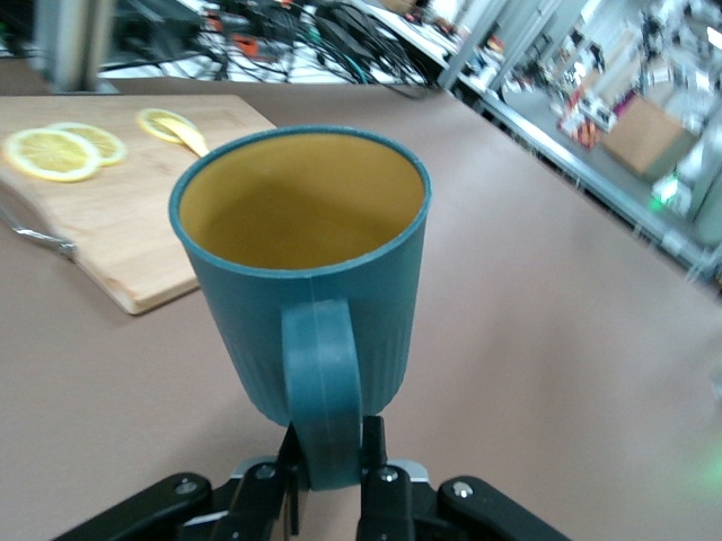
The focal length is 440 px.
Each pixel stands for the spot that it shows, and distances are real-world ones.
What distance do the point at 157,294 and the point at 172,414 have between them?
0.283 feet

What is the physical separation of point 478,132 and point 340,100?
51.7cm

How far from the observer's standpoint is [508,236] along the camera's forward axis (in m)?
0.731

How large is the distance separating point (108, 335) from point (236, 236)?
17.1 centimetres

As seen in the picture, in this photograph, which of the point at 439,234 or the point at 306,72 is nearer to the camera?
the point at 439,234

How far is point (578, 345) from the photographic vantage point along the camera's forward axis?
570 millimetres

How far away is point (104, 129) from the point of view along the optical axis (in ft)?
1.327

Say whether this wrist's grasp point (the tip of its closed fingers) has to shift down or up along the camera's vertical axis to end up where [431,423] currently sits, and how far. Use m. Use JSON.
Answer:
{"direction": "down", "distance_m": 0.058}

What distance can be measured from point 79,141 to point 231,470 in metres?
0.304

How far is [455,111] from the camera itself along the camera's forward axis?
4.036 feet

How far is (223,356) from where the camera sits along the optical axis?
12.13 inches

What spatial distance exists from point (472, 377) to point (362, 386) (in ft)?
0.975

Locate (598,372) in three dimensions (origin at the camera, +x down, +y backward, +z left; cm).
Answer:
(12.3, -54.6, -29.4)

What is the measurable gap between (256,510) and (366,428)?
0.192ft

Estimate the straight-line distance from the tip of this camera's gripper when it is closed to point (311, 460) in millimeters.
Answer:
42

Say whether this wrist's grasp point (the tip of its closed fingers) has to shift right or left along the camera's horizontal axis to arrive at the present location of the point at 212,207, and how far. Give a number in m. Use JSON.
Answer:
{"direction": "left", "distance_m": 0.043}

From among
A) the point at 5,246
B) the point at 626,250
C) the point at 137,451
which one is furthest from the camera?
the point at 626,250

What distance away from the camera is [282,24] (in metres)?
0.840

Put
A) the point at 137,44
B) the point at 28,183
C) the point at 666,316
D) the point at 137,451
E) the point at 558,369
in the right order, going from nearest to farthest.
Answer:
the point at 137,451 → the point at 28,183 → the point at 558,369 → the point at 137,44 → the point at 666,316

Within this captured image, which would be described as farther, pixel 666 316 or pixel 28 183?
pixel 666 316

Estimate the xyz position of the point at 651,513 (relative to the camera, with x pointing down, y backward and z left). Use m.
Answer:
(0.220, -0.399, -0.264)

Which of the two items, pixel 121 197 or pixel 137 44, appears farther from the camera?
pixel 137 44

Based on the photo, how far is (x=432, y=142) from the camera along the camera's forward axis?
90.6 centimetres

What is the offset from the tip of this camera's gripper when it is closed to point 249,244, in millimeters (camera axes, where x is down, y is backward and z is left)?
(-75, -8, 35)

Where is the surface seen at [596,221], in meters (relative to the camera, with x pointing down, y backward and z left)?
(-0.135, -1.094, -0.582)

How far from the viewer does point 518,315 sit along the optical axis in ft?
1.822

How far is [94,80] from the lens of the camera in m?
0.440
